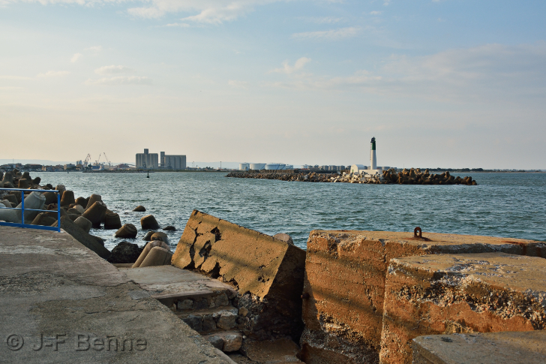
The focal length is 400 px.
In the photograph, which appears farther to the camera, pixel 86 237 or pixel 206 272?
pixel 86 237

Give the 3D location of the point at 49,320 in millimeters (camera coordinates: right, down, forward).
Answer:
(-1672, 1033, 3036)

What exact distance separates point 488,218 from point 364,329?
22529 mm

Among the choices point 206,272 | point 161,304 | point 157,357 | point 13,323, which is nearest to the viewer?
point 157,357

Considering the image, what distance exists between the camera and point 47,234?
729cm

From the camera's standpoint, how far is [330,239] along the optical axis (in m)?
3.68

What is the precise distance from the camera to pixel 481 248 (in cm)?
307

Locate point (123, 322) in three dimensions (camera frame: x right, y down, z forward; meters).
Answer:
(-1.12, 1.06, 3.04)

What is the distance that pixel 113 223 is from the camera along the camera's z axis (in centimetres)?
1739

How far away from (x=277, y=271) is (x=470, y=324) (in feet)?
6.86

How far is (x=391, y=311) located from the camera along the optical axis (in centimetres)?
276

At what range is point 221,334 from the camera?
13.0 feet

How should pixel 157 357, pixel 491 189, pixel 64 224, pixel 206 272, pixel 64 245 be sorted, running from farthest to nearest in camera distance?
1. pixel 491 189
2. pixel 64 224
3. pixel 64 245
4. pixel 206 272
5. pixel 157 357

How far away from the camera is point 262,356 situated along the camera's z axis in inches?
152

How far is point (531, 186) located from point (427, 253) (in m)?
76.4

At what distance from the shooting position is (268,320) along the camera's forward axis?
407 cm

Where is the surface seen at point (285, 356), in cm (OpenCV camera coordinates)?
(12, 169, 386)

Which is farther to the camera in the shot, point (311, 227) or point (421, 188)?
point (421, 188)

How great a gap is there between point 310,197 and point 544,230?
904 inches

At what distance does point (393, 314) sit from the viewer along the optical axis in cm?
274

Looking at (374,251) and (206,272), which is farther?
(206,272)

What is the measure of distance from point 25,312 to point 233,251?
218cm

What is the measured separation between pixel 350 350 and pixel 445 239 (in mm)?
1268
